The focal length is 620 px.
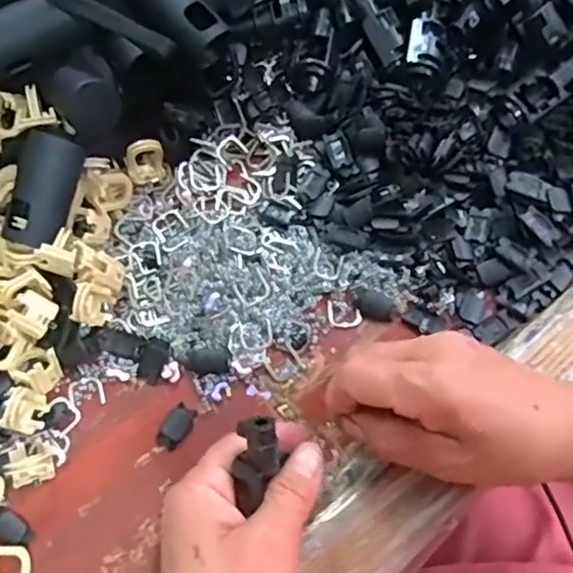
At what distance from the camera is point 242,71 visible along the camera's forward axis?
0.401m

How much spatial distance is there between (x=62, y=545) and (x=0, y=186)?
0.202 meters

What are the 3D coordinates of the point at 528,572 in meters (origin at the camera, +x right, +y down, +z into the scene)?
(0.148, 0.175, 0.382)

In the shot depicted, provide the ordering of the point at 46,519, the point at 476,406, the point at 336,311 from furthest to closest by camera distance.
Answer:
the point at 336,311
the point at 46,519
the point at 476,406

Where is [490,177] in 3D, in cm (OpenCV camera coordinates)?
(12.0, -6.4, 37.1)

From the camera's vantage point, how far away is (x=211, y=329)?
342mm

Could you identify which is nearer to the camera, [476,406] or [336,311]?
[476,406]

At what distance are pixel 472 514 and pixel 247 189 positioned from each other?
0.873 ft

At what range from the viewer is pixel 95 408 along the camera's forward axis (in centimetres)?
33.1

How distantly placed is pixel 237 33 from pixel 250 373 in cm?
22.2

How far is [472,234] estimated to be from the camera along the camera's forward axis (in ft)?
1.194

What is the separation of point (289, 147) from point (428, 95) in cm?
9.1

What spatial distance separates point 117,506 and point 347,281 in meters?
0.175

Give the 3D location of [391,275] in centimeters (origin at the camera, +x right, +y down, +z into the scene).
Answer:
(6.1, -0.7, 36.1)

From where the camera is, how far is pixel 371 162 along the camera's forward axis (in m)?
0.380

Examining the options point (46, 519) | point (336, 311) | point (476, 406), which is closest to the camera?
point (476, 406)

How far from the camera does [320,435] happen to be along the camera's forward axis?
33.5cm

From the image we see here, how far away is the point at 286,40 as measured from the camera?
1.337 feet

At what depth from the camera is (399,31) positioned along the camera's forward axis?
1.227ft

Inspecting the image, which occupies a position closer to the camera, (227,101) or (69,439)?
(69,439)

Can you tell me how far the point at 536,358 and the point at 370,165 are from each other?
0.147 metres

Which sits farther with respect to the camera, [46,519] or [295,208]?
[295,208]

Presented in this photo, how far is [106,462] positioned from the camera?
1.057 feet
